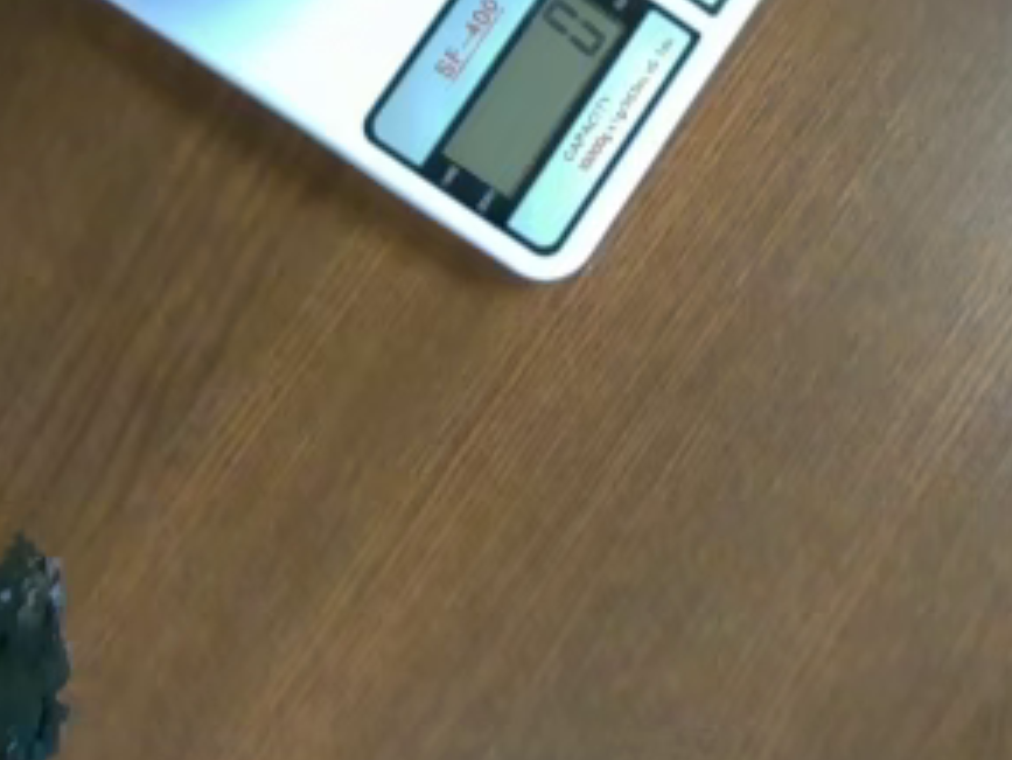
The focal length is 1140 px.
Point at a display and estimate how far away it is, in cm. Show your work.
Position in the image: (572, 40)
Endpoints: (477, 174), (593, 4)
Size in pixels = √((593 - 477)² + (174 - 4)²) = 206 px
Real size ≈ 5.1 cm
Depth = focal length × real size / size in pixels = 1140 × 5.1 / 206 = 28.2 cm
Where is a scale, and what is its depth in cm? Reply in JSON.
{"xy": [484, 47], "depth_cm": 27.7}
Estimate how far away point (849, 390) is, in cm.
29.2
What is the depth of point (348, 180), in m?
0.29
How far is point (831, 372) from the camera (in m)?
0.29
